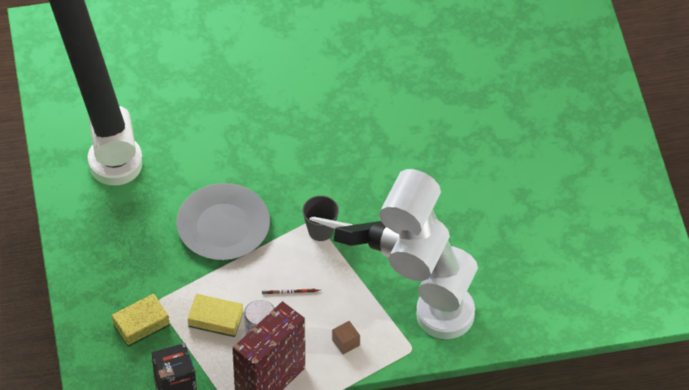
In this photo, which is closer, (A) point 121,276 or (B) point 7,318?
(A) point 121,276

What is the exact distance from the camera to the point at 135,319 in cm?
522.7

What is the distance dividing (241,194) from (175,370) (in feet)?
1.752

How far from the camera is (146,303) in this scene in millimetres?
5250

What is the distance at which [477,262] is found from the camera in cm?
536.4

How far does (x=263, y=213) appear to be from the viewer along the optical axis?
5412 mm

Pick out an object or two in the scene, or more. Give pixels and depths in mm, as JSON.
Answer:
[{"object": "block", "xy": [345, 337], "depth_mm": 5200}, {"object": "box", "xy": [270, 351], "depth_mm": 5008}]

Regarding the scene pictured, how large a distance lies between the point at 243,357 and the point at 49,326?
1168 mm

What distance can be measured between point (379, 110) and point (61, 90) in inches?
27.81

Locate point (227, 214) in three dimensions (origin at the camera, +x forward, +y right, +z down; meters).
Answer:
(5.426, -0.250, 0.041)

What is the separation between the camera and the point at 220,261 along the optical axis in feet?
17.585

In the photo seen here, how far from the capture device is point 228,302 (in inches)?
207.06

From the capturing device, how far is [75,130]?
18.233 feet

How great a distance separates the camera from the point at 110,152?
211.99 inches

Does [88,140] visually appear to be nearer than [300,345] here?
No

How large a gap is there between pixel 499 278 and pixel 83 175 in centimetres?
93.0

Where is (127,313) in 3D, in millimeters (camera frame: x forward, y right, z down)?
(5236, -449, 244)

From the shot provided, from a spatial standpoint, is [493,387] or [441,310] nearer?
[441,310]
